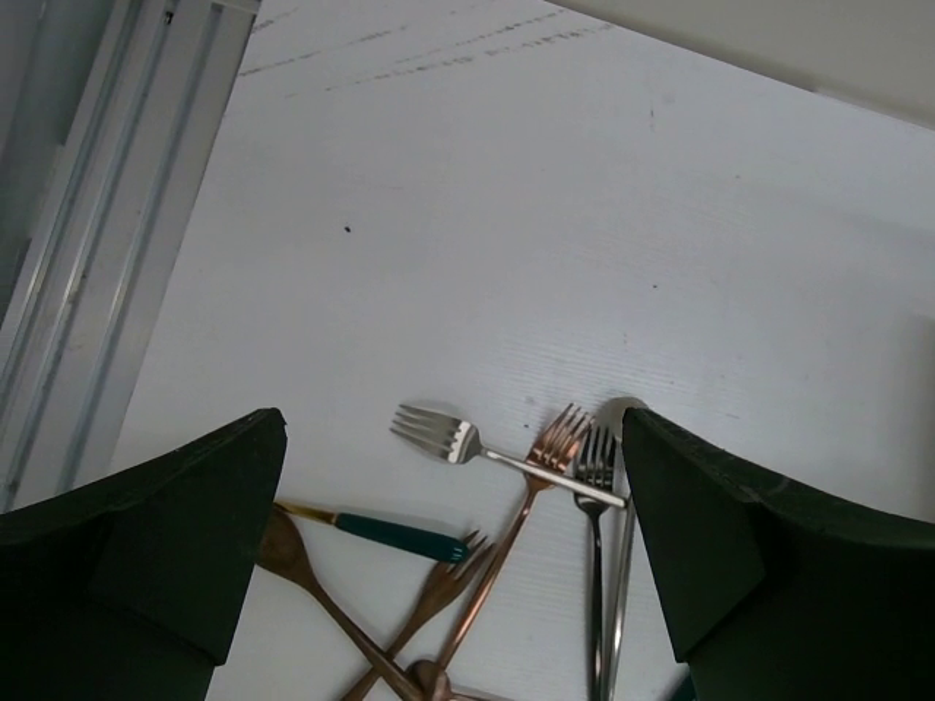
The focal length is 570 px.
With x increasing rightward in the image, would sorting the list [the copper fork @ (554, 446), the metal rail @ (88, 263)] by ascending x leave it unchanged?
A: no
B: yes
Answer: A
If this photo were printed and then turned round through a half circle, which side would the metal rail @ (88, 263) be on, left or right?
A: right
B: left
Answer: A
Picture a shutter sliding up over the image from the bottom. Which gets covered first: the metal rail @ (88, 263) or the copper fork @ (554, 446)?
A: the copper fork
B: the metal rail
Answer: A
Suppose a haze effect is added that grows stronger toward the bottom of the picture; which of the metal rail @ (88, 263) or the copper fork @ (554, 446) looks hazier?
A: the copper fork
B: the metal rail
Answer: A
